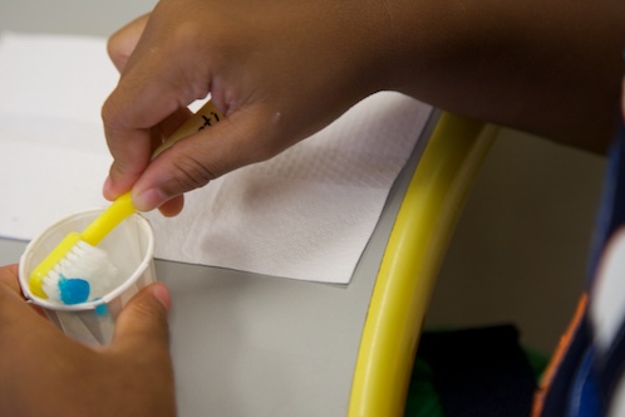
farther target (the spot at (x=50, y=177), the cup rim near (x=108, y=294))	the spot at (x=50, y=177)
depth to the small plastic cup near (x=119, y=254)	427mm
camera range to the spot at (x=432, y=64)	440mm
